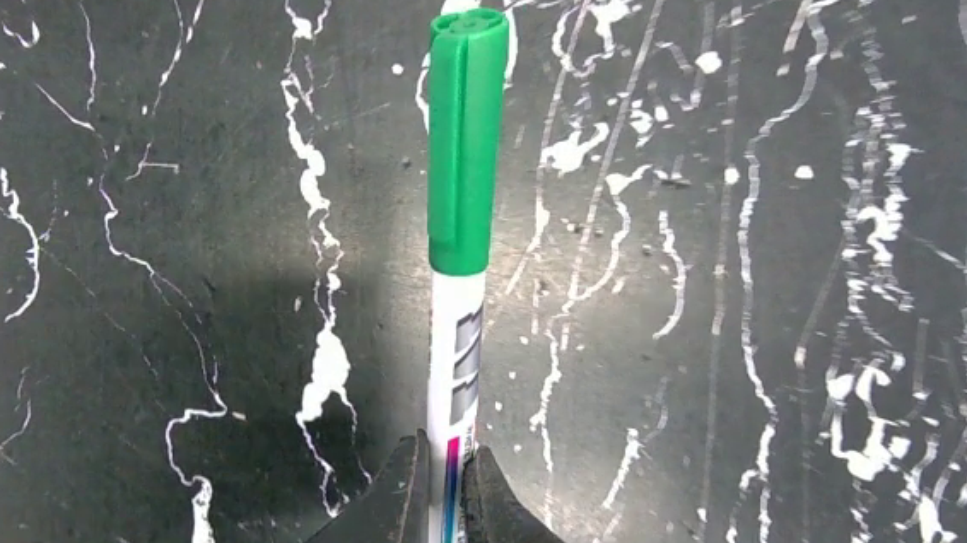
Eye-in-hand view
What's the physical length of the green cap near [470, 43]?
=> 41mm
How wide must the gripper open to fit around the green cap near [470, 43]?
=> 11mm
